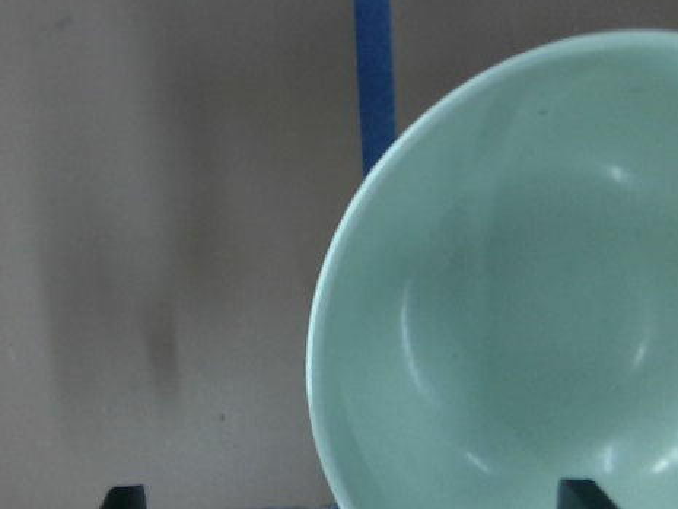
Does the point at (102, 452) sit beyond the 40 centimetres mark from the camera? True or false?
false
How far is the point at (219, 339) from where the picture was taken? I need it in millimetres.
about 201 millimetres
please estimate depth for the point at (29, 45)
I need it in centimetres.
about 18.2 centimetres
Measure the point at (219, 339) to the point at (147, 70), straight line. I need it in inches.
about 3.1 inches
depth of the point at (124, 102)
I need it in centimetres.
about 18.7 centimetres
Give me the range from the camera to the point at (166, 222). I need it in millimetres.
about 193 millimetres
